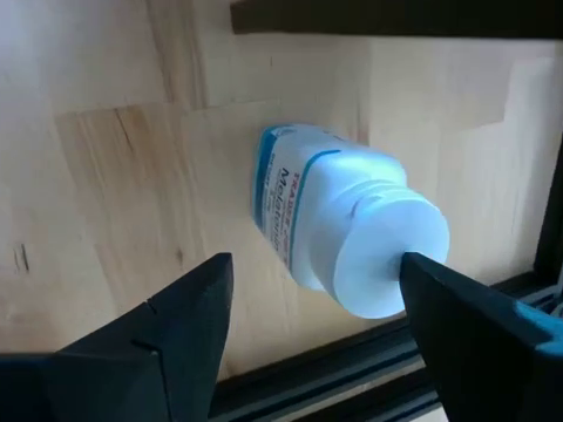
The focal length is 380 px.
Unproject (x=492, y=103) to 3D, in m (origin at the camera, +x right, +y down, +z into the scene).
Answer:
(0.117, -0.060, 0.209)

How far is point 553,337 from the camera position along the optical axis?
0.060m

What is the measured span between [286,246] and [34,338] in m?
0.121

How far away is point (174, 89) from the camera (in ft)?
0.497

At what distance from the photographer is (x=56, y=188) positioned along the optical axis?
5.88 inches

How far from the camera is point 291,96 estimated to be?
16.9 cm

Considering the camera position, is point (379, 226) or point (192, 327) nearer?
point (192, 327)

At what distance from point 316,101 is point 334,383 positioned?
0.518 ft

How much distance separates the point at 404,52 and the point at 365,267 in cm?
12.2

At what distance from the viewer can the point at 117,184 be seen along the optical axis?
0.515ft

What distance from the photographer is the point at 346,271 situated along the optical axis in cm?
10.6

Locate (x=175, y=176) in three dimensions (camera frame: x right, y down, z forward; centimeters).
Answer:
(-4.5, -1.5, 16.4)

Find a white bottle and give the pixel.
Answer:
(341, 239)

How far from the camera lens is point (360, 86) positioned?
0.178 metres

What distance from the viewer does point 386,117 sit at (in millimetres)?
190

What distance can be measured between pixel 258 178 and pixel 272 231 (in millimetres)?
29

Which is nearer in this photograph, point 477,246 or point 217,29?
point 217,29

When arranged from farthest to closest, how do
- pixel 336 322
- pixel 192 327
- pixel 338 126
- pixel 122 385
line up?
pixel 336 322 → pixel 338 126 → pixel 192 327 → pixel 122 385
